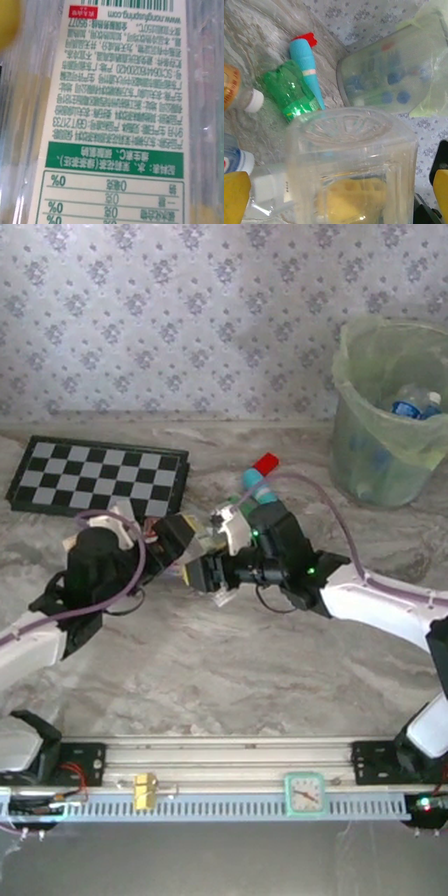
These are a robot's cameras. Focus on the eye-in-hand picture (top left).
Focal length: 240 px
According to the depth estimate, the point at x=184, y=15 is 72 millimeters from the camera.
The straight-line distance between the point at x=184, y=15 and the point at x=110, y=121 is 38 millimeters.
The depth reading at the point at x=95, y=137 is 60 millimeters.
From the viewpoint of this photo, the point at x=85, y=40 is 67 millimeters away.
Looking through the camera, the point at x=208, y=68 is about 70 millimeters away.
